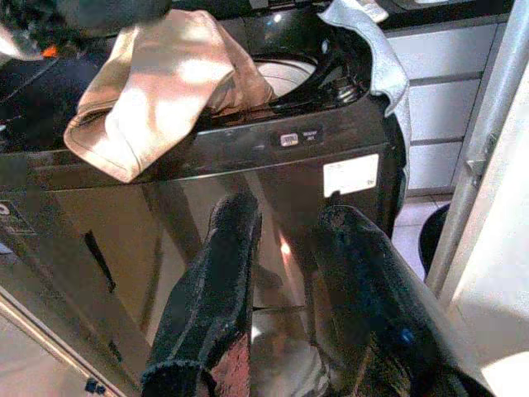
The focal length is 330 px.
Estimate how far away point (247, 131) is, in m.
0.35
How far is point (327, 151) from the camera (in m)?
0.36
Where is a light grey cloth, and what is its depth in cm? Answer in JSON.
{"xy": [377, 50], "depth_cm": 34.8}
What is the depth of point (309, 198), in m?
0.40
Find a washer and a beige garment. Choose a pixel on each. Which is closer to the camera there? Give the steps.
Washer: pixel (248, 165), depth ≈ 37.0 cm
Beige garment: pixel (156, 82), depth ≈ 30.8 cm
Compare the depths: 30.8 < 37.0
Closer: beige garment
